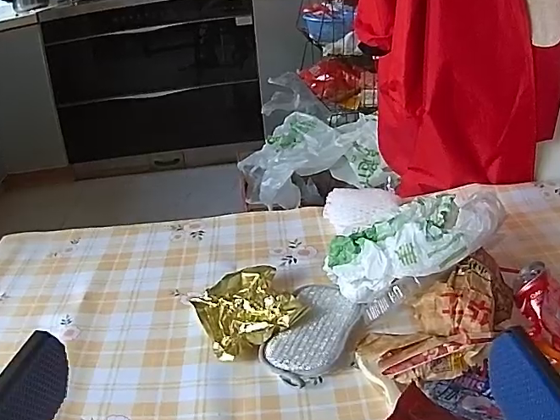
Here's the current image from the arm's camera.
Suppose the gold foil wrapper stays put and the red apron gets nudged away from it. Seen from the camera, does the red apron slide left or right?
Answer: right
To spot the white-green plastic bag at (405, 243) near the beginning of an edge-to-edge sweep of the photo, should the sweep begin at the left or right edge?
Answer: right
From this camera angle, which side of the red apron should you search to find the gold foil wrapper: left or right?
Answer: left
